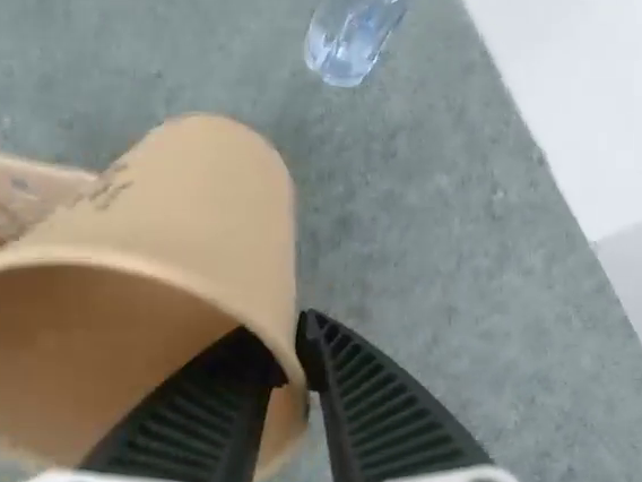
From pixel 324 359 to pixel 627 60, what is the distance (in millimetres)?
425

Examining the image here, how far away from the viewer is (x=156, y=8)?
420 mm

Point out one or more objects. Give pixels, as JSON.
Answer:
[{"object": "paper cup", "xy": [124, 254]}]

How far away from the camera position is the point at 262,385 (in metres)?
0.11

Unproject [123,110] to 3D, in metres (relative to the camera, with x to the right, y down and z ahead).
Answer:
(-0.147, -0.097, 0.383)

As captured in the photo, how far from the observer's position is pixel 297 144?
415mm

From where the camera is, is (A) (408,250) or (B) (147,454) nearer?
(B) (147,454)

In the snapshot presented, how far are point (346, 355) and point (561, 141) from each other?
446 mm

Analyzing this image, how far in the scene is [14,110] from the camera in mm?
360

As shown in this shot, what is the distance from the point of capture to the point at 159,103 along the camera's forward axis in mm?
393

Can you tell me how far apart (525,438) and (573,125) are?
27.7 cm

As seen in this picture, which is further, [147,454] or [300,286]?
[300,286]

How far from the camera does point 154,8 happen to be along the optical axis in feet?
1.38

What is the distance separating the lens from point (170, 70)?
1.327ft

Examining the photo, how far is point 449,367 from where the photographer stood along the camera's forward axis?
1.274ft

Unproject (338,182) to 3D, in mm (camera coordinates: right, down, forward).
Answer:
(14, -47, 414)

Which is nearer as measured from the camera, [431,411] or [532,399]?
[431,411]

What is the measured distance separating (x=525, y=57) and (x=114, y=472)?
517 mm
